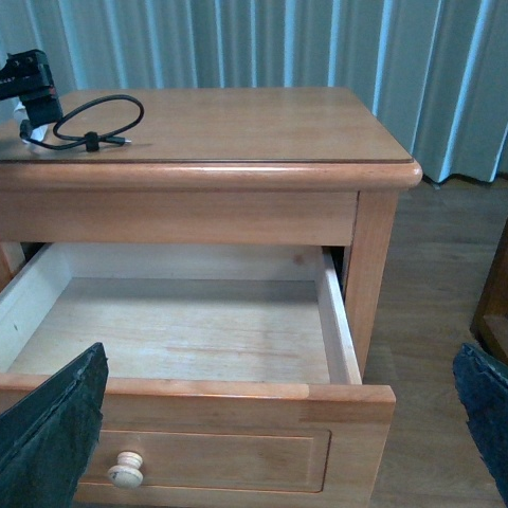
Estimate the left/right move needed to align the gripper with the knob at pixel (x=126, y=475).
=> Left 8.7cm
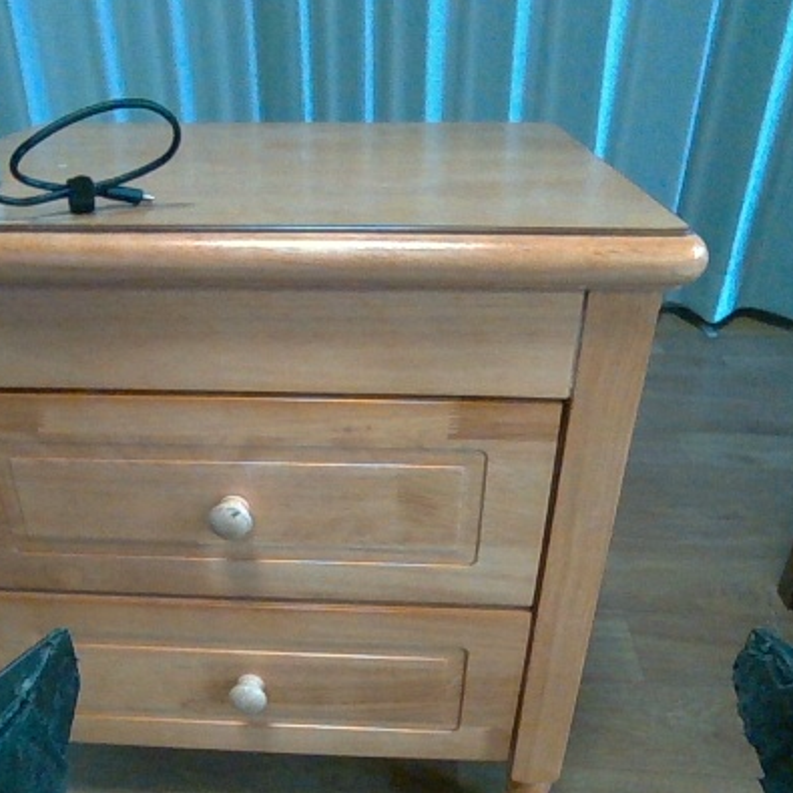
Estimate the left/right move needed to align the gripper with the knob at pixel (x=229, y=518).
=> Left 6.5cm
